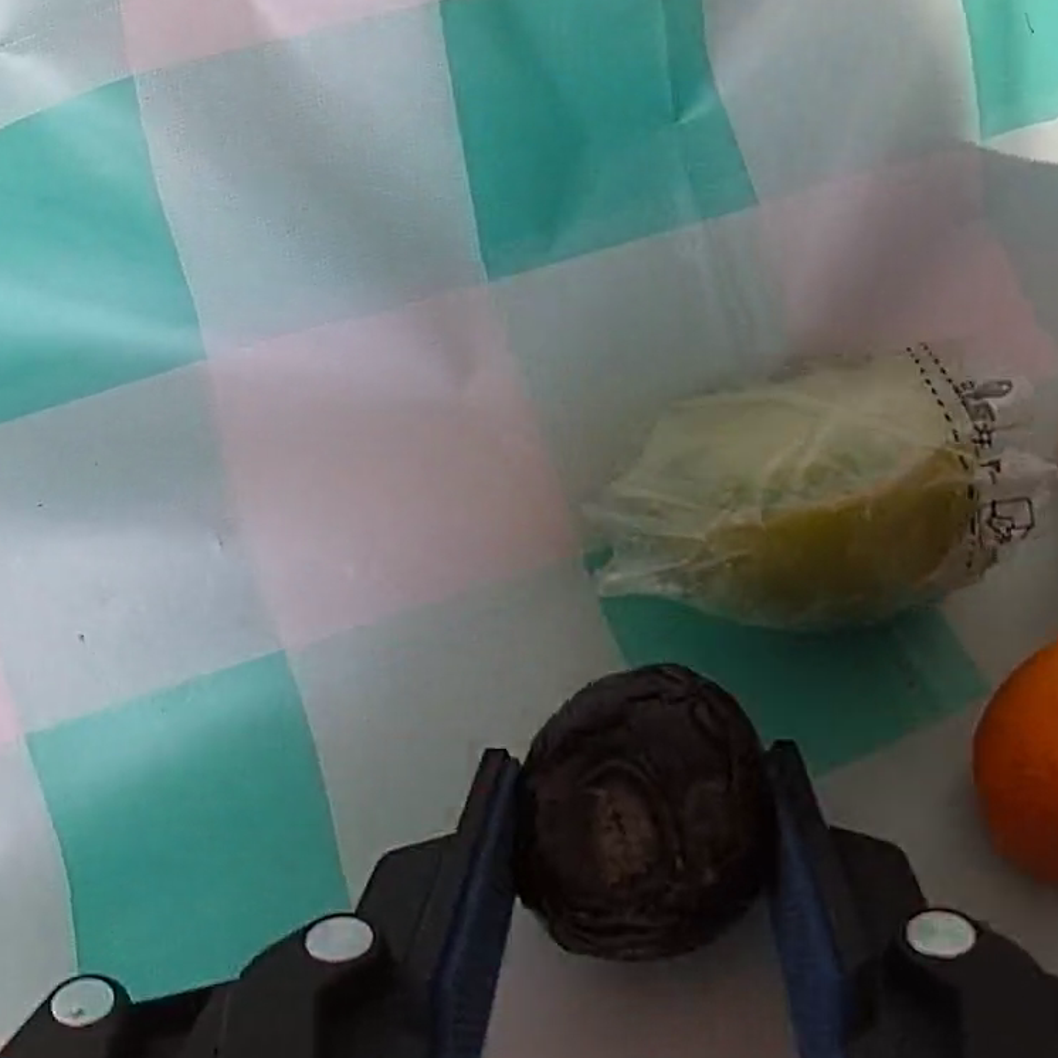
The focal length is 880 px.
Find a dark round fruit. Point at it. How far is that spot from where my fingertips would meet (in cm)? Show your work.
Where the fingertips would meet: pixel (641, 788), depth ≈ 13.1 cm
Dark round fruit: pixel (644, 853), depth ≈ 10.1 cm
Ahead = object depth - fingertip depth = 10.1 - 13.1 = -3.0 cm
Right of the fingertips ≈ 0.0 cm
Down from the fingertips ≈ 0.0 cm
Distance = √(ahead² + right² + down²) = √((-3.0)² + 0.0² + 0.0²) = 3.0 cm
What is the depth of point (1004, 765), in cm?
11.7
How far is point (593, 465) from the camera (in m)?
0.15
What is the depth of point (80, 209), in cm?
10.9
